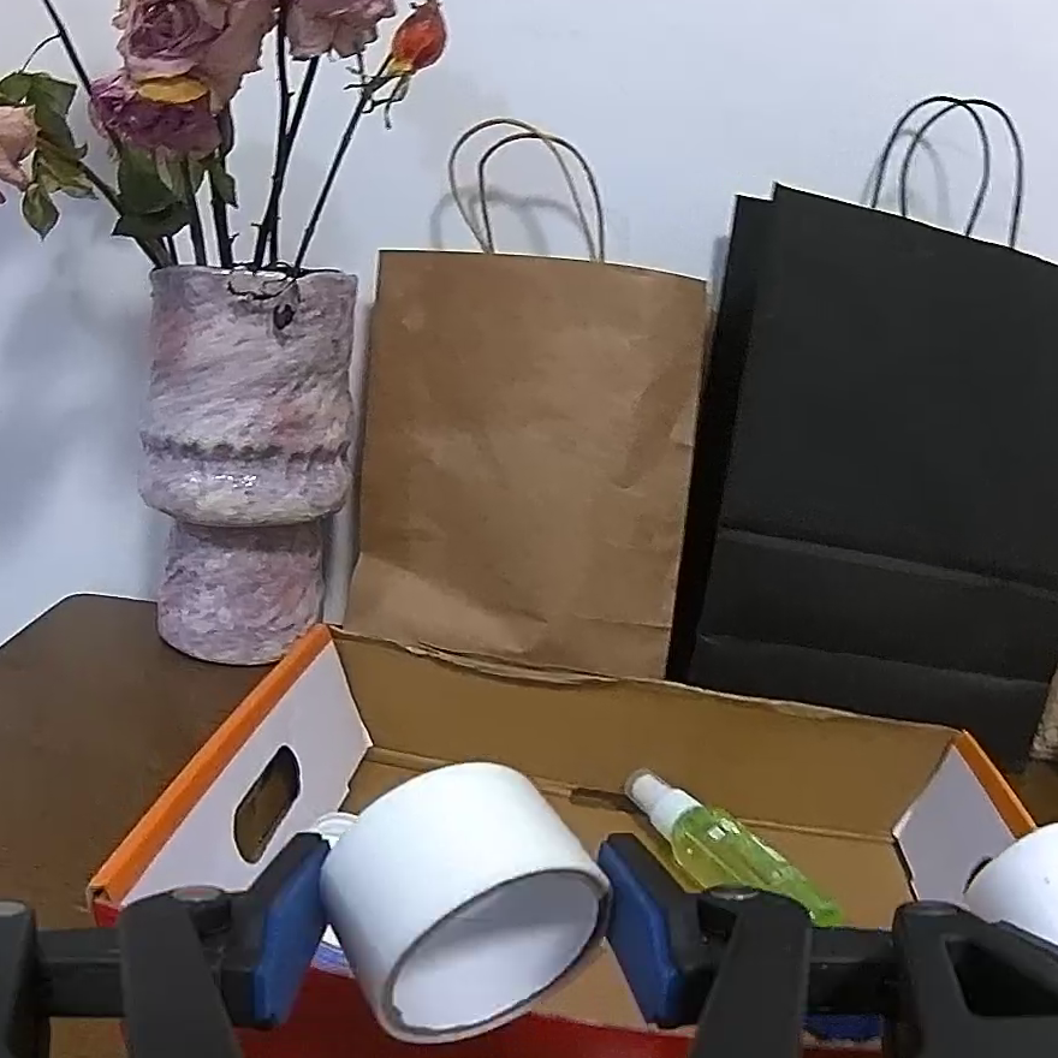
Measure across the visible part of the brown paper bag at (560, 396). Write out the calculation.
Physical size ≈ 20.5 cm
Endpoints: (367, 374), (694, 412)
Size in pixels = √((694 - 367)² + (412 - 374)²) = 329 px
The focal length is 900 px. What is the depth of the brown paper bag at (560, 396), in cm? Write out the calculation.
Distance = focal length × physical size / size in pixels = 900 × 20.5 / 329 = 56.1 cm
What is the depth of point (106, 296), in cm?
57.9
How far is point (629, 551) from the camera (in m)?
0.537
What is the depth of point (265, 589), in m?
0.537
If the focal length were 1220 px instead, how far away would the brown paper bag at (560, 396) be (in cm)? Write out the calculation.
Distance = focal length × physical size / size in pixels = 1220 × 20.5 / 329 = 76.0 cm
